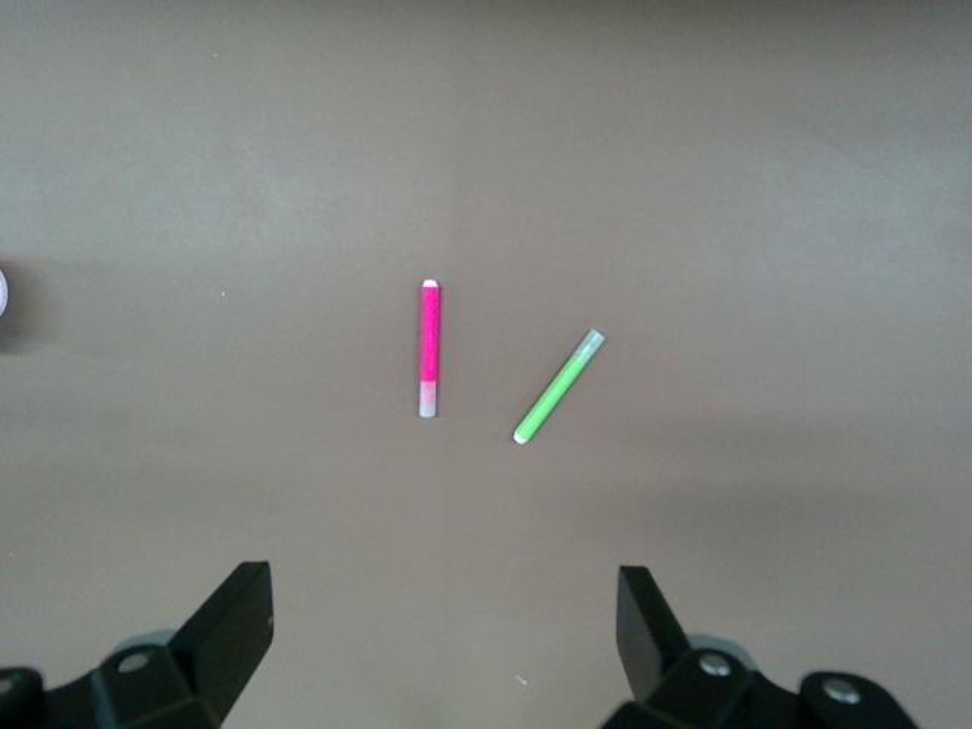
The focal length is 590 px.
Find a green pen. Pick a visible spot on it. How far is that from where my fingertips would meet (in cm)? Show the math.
Where the fingertips would meet: at (451, 580), depth ~ 16.4 cm
Green pen: at (582, 356), depth ~ 57.2 cm
Ahead = object depth - fingertip depth = 57.2 - 16.4 = 40.8 cm
Right of the fingertips ~ 10.1 cm
Down from the fingertips ~ -7.0 cm
Straight-line distance = sqrt(ahead**2 + right**2 + down**2) = sqrt(40.8**2 + 10.1**2 + (-7.0)**2) = 42.6 cm
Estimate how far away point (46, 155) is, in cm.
56.1
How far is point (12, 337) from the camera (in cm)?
58.9
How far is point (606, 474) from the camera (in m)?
0.598
